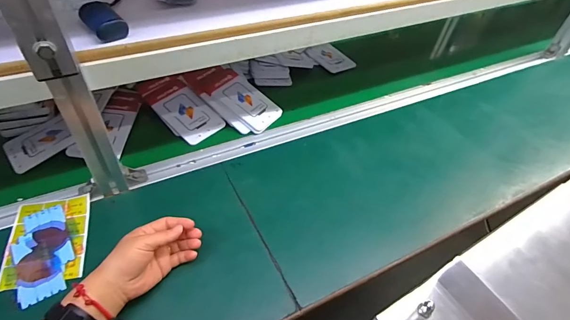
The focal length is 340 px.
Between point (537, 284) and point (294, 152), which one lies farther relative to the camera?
point (294, 152)

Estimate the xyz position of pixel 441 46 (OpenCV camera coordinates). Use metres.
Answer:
(0.596, -0.431, 1.342)

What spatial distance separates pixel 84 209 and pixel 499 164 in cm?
74.2

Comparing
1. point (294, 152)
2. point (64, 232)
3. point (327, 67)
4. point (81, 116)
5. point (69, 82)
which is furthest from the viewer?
point (327, 67)

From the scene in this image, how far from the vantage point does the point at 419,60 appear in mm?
1334

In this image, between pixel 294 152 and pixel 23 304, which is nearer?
pixel 23 304

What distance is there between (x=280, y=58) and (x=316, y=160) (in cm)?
31.7

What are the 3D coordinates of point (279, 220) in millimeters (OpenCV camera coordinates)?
(-9, 97, 545)

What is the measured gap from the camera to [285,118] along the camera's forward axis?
0.716 meters

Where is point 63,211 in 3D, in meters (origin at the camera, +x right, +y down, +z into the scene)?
(-0.335, 0.078, 0.502)

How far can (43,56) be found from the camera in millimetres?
317

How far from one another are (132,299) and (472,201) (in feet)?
1.830

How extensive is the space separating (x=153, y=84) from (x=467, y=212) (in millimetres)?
636

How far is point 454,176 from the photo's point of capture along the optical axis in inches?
25.18

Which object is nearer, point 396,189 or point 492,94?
point 396,189

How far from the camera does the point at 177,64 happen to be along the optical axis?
0.478 meters

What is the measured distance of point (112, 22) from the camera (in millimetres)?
422

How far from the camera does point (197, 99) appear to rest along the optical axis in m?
0.693

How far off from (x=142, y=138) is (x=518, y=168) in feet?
2.388

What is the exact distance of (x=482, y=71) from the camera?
3.079ft

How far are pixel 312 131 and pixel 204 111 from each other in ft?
0.726

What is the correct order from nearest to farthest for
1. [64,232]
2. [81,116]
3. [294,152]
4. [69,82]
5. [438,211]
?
[69,82] → [81,116] → [64,232] → [438,211] → [294,152]

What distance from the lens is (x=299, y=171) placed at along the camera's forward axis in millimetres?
623
